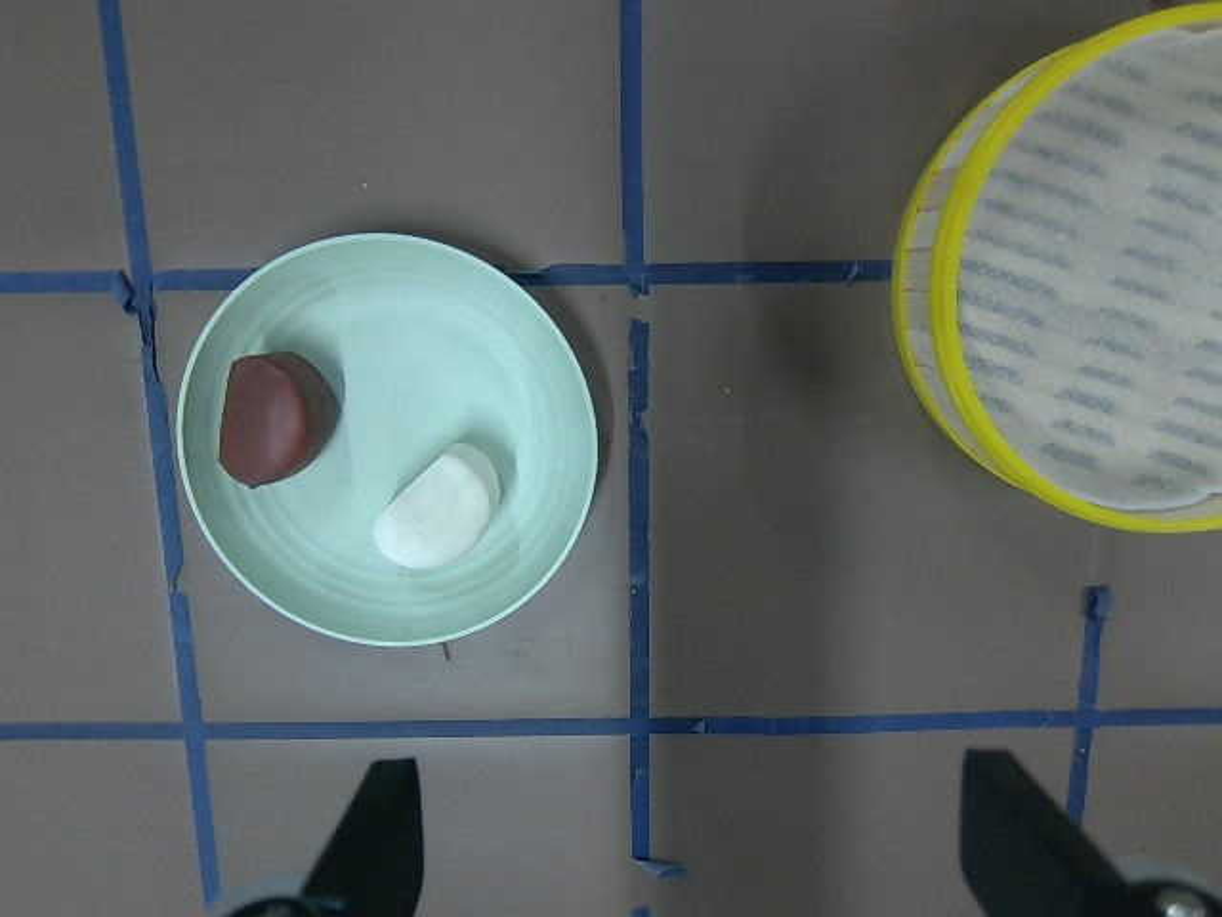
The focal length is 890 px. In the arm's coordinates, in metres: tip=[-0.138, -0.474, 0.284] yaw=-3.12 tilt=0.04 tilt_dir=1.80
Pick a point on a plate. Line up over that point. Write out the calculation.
Plate: at (442, 325)
Where the gripper would land: (639, 484)
Offset right in the image: about -0.094 m
Offset up in the image: about 0.083 m
Image right, in the arm's axes = (cos(yaw), sin(yaw)) = (cos(-3.12), sin(-3.12)) = (-1.000, -0.022)
Image up, in the arm's axes = (-sin(yaw), cos(yaw)) = (0.022, -1.000)
Move = offset right * image right + offset up * image up = -0.094 * (-1.000, -0.022) + 0.083 * (0.022, -1.000) = (0.096, -0.081) m
Target = tip + move = (-0.138, -0.474) + (0.096, -0.081) = (-0.042, -0.555) m
Distance to move = sqrt(0.096^2 + (-0.081)^2) = 0.126 m
Lined up to begin with (within 0.02 m)? 0.126 >= 0.02, so no
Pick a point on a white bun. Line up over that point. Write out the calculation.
White bun: at (442, 505)
Where the gripper would land: (639, 484)
Offset right in the image: about -0.093 m
Offset up in the image: about 0.001 m
Image right, in the arm's axes = (cos(yaw), sin(yaw)) = (cos(-3.12), sin(-3.12)) = (-1.000, -0.022)
Image up, in the arm's axes = (-sin(yaw), cos(yaw)) = (0.022, -1.000)
Move = offset right * image right + offset up * image up = -0.093 * (-1.000, -0.022) + 0.001 * (0.022, -1.000) = (0.093, 0.001) m
Target = tip + move = (-0.138, -0.474) + (0.093, 0.001) = (-0.045, -0.473) m
Distance to move = sqrt(0.093^2 + 0.001^2) = 0.093 m
Lined up to begin with (within 0.02 m)? 0.093 >= 0.02, so no
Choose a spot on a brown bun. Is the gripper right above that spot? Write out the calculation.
Brown bun: at (273, 419)
Where the gripper would land: (639, 484)
Offset right in the image: about -0.167 m
Offset up in the image: about 0.043 m
Image right, in the arm's axes = (cos(yaw), sin(yaw)) = (cos(-3.12), sin(-3.12)) = (-1.000, -0.022)
Image up, in the arm's axes = (-sin(yaw), cos(yaw)) = (0.022, -1.000)
Move = offset right * image right + offset up * image up = -0.167 * (-1.000, -0.022) + 0.043 * (0.022, -1.000) = (0.168, -0.039) m
Target = tip + move = (-0.138, -0.474) + (0.168, -0.039) = (0.030, -0.513) m
Distance to move = sqrt(0.168^2 + (-0.039)^2) = 0.172 m
Lined up (within 0.02 m)? 0.172 >= 0.02, so no
